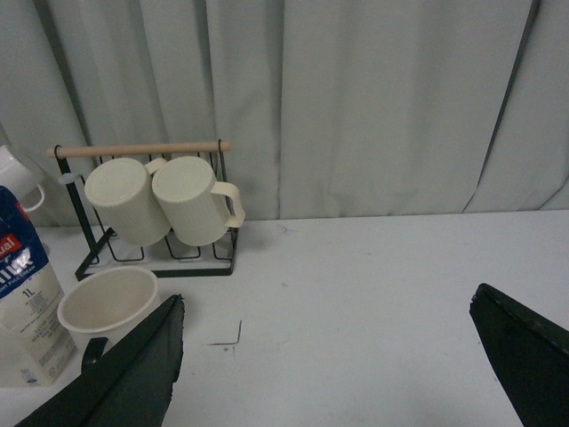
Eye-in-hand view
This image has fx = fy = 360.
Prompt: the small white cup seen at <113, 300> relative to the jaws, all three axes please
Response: 20.4 cm to the left, 21.2 cm down and 22.3 cm forward in the gripper frame.

